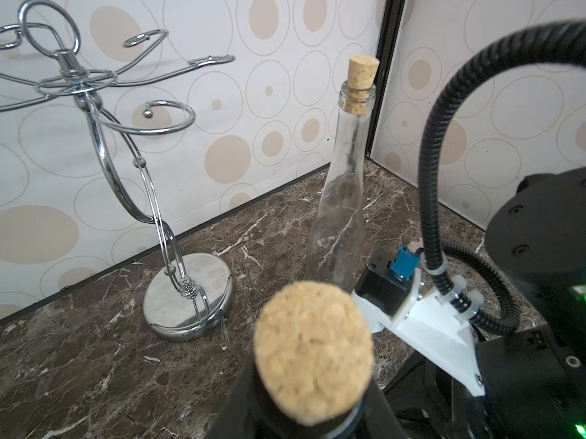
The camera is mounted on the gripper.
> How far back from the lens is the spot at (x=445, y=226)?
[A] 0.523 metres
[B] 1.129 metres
A
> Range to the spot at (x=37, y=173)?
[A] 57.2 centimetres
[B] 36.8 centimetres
B
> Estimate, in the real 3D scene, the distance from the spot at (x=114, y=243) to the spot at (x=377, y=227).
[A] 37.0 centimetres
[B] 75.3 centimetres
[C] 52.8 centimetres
C
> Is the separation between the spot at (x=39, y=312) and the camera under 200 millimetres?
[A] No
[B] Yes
A
